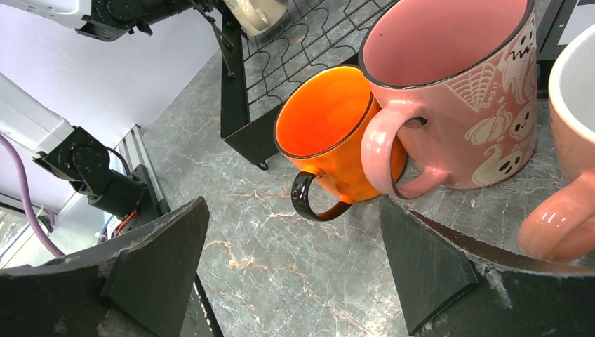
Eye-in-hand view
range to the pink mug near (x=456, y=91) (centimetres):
14.4
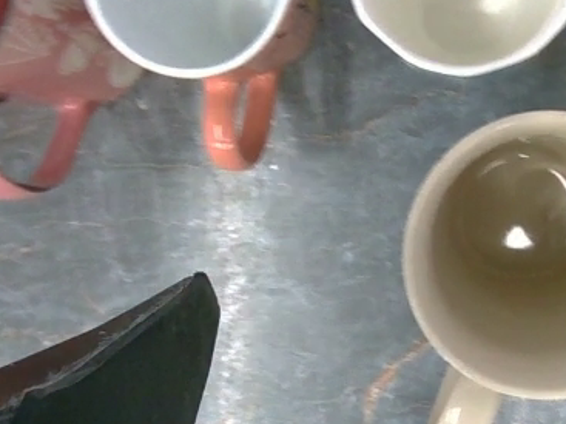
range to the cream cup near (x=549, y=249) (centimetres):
32.3
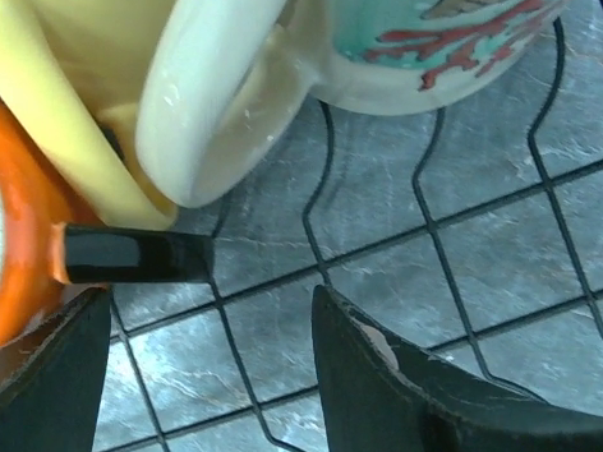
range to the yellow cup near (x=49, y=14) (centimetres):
9.7
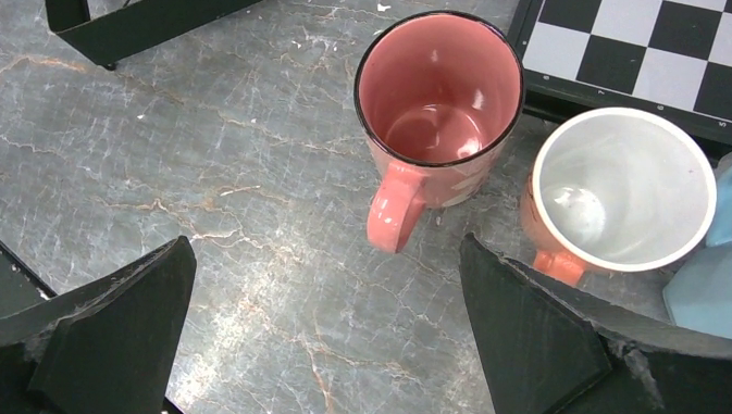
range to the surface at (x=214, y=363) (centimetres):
34.6
